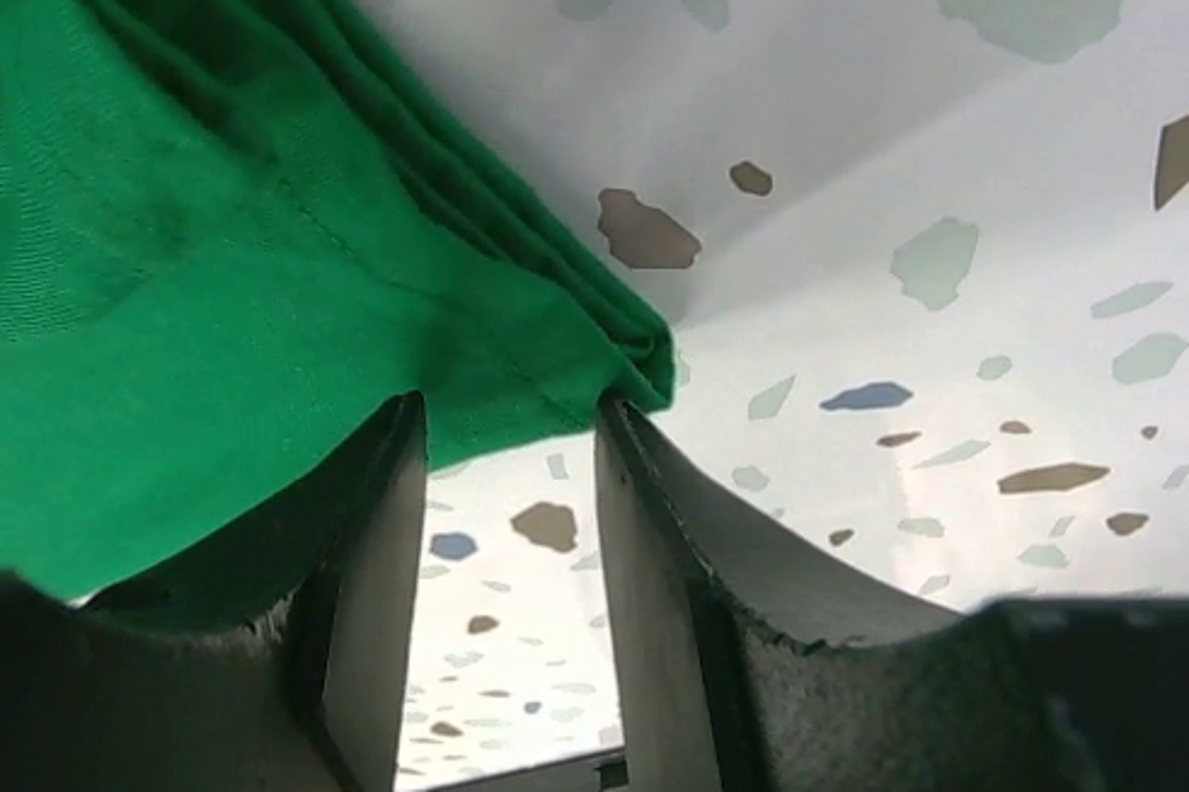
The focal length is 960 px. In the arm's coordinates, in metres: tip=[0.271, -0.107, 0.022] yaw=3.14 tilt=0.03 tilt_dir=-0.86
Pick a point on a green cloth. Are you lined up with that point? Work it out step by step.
Green cloth: at (100, 219)
Where the gripper would land: (508, 373)
Gap right in the image ≈ -0.044 m
Gap up in the image ≈ 0.052 m
Image right, in the arm's axes = (cos(yaw), sin(yaw)) = (cos(3.14), sin(3.14)) = (-1.000, 0.002)
Image up, in the arm's axes = (-sin(yaw), cos(yaw)) = (-0.002, -1.000)
Move = gap right * image right + gap up * image up = -0.044 * (-1.000, 0.002) + 0.052 * (-0.002, -1.000) = (0.044, -0.052) m
Goal = tip + move = (0.271, -0.107) + (0.044, -0.052) = (0.315, -0.159) m
Length of the move = sqrt(0.044^2 + (-0.052)^2) = 0.068 m
Lined up (within 0.02 m)? 0.068 >= 0.02, so no
